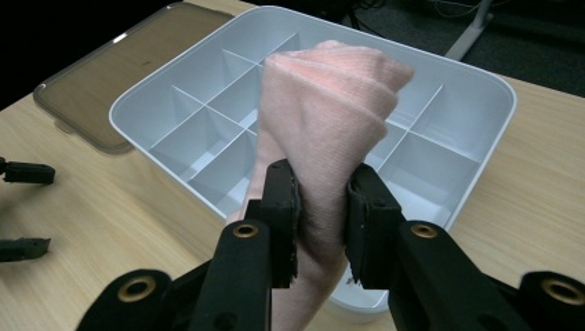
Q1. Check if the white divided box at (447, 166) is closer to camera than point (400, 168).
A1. Yep

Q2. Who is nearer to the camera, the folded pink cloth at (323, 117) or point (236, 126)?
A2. The folded pink cloth at (323, 117), I think.

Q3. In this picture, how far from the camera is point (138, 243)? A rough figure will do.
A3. Maybe 0.29 m.

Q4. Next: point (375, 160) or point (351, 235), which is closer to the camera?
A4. That's point (351, 235).

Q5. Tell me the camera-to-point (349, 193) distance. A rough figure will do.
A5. Point (349, 193) sits about 0.09 m away.

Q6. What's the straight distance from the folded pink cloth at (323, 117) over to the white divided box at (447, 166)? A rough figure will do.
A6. 0.22 m or so.

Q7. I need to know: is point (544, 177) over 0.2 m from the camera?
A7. Yep

